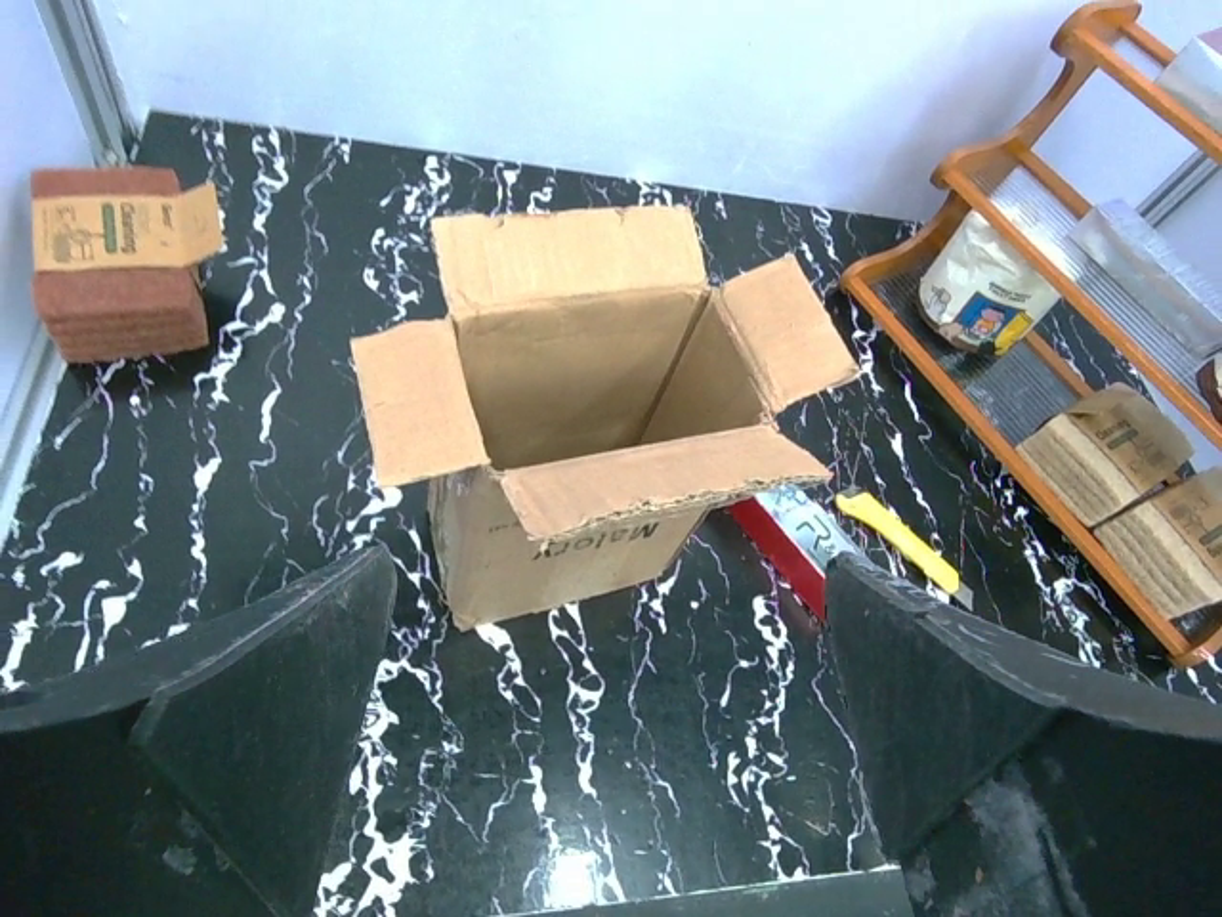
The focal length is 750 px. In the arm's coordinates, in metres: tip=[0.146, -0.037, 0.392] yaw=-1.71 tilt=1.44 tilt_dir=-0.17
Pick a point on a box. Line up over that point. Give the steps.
Box: pixel (592, 400)
Where the gripper would land: (459, 816)
Gap right in the image: about 0.051 m
Gap up in the image: about 0.249 m
Image right, in the arm's axes = (cos(yaw), sin(yaw)) = (cos(-1.71), sin(-1.71)) = (-0.139, -0.990)
Image up, in the arm's axes = (-sin(yaw), cos(yaw)) = (0.990, -0.139)
Move = gap right * image right + gap up * image up = 0.051 * (-0.139, -0.990) + 0.249 * (0.990, -0.139) = (0.239, -0.085) m
Target = tip + move = (0.146, -0.037) + (0.239, -0.085) = (0.385, -0.122) m
Length of the move = sqrt(0.239^2 + (-0.085)^2) = 0.254 m
Lined up before moving (within 0.02 m)? 0.254 >= 0.02, so no
